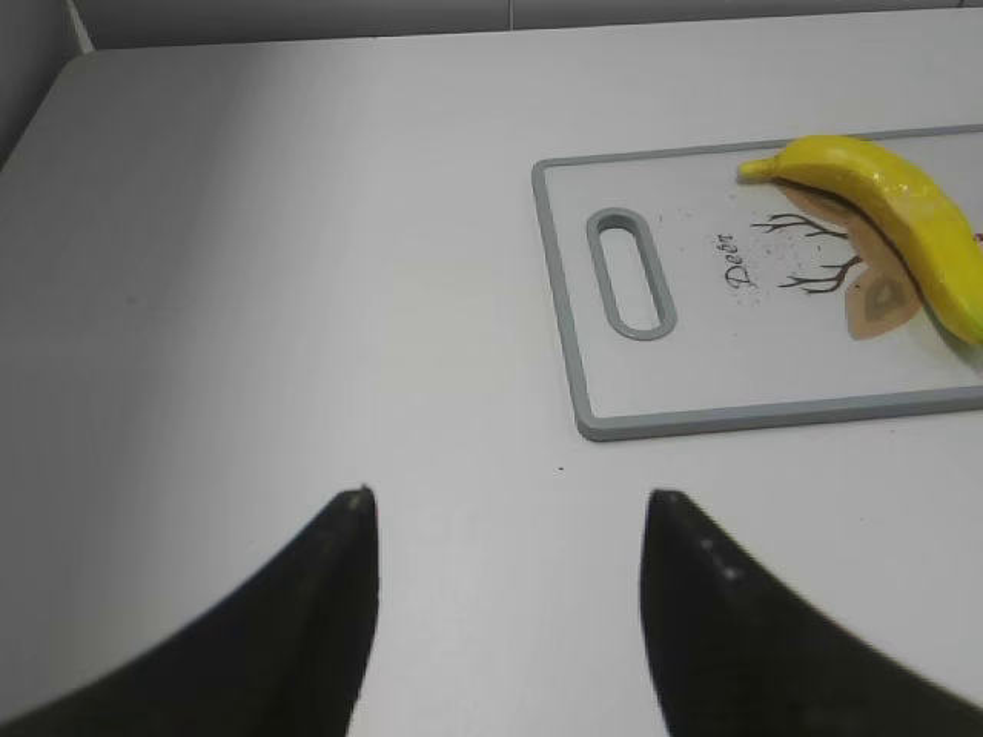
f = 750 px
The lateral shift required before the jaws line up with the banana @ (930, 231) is 24 centimetres right.
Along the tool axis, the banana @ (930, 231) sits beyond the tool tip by 32 centimetres.
